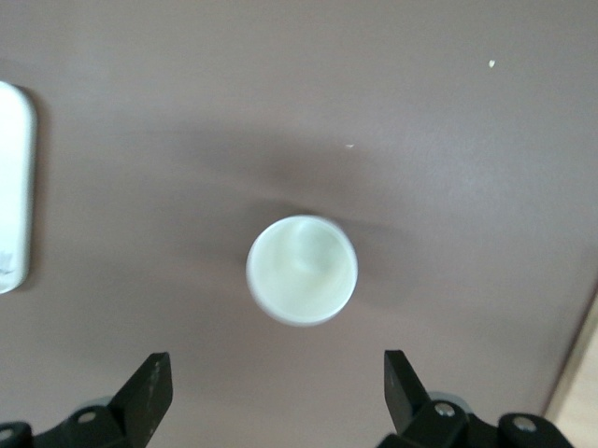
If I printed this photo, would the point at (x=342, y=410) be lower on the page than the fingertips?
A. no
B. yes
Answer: B.
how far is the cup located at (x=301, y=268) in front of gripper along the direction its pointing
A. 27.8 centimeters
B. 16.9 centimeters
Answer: B.
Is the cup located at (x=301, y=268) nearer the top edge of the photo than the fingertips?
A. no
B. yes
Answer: B.
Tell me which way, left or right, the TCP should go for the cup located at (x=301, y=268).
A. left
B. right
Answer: B.
